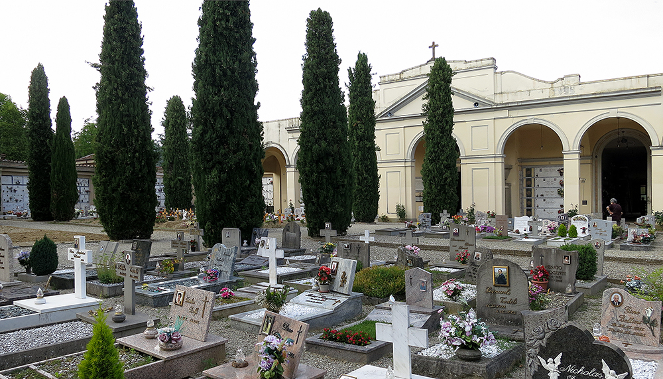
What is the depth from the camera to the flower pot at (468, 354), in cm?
433.2
